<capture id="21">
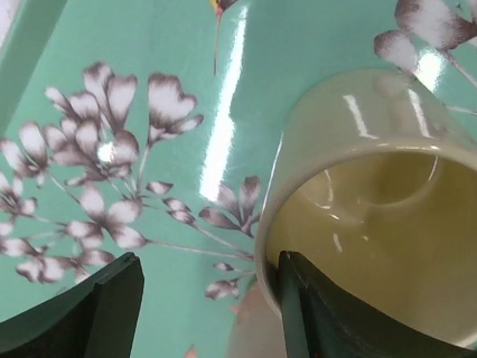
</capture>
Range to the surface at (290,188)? I'd say 4.9 inches.
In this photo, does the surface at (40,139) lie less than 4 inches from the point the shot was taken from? No.
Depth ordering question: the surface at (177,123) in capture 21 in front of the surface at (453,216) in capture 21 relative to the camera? No.
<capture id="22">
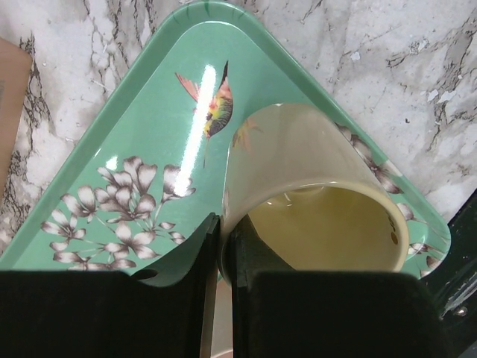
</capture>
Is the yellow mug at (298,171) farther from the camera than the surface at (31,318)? Yes.
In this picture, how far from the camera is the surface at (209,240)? It's roughly 4.1 inches from the lens.
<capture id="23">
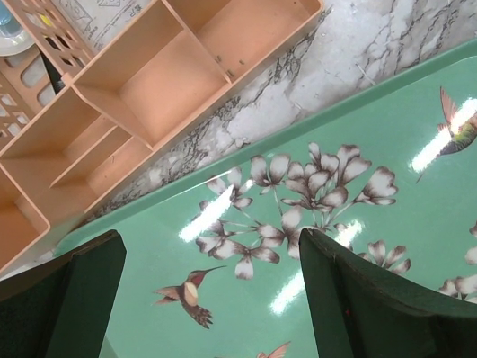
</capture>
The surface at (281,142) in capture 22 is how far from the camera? It's 5.6 inches away.
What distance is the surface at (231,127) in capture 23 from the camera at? Approximately 12.1 inches.
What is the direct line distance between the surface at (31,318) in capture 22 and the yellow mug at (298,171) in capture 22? About 3.8 inches, straight-line.
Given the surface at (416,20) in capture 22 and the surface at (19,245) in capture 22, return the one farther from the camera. the surface at (19,245) in capture 22
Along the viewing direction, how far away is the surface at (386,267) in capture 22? Somewhere near 5.2 inches.
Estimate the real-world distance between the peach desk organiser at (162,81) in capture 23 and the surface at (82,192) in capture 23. About 4.7 inches, straight-line.
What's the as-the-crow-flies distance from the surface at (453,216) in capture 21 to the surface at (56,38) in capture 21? Straight line: 7.9 inches.
